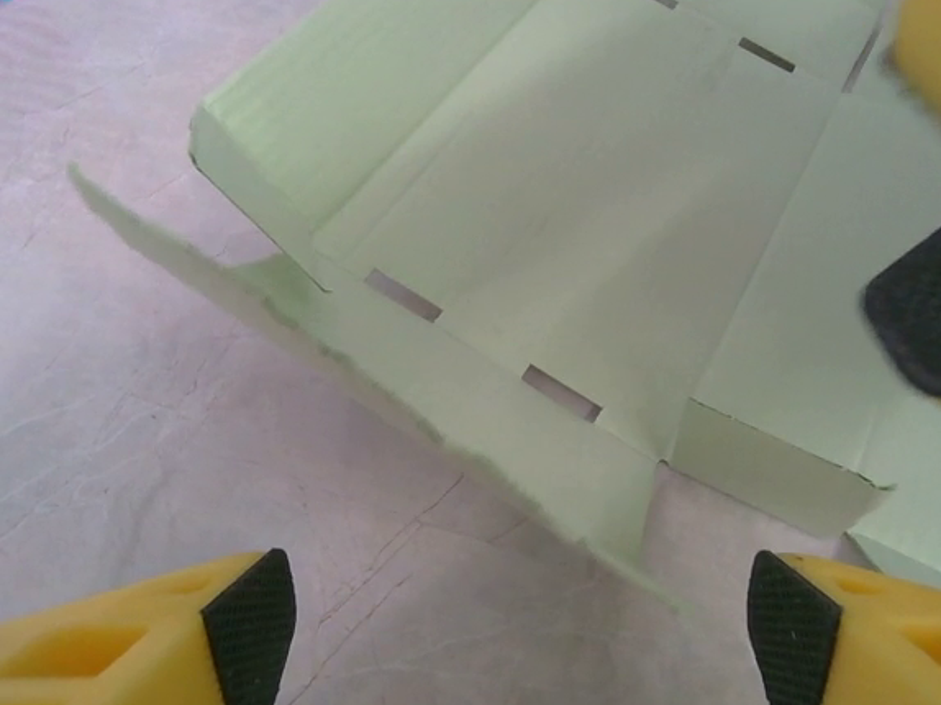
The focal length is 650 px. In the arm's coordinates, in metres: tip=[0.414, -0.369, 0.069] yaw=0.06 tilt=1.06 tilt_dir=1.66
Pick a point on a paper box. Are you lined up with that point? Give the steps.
Paper box: at (541, 194)
Going straight down, the gripper lands at: (532, 645)
Offset right in the image: about 0.006 m
Offset up in the image: about 0.117 m
Image right, in the arm's axes = (cos(yaw), sin(yaw)) = (cos(0.06), sin(0.06)) = (0.998, 0.060)
Image up, in the arm's axes = (-sin(yaw), cos(yaw)) = (-0.060, 0.998)
Move = offset right * image right + offset up * image up = 0.006 * (0.998, 0.060) + 0.117 * (-0.060, 0.998) = (-0.001, 0.117) m
Goal = tip + move = (0.414, -0.369) + (-0.001, 0.117) = (0.413, -0.252) m
Distance to move = sqrt((-0.001)^2 + 0.117^2) = 0.117 m
Lined up (within 0.02 m)? 0.117 >= 0.02, so no
